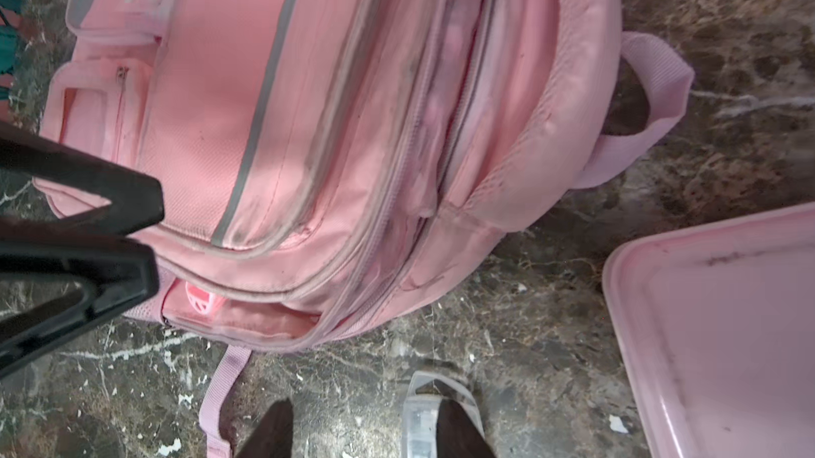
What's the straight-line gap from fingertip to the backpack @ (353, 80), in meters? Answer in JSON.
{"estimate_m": 0.137}

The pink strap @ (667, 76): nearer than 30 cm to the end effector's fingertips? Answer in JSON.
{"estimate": true}

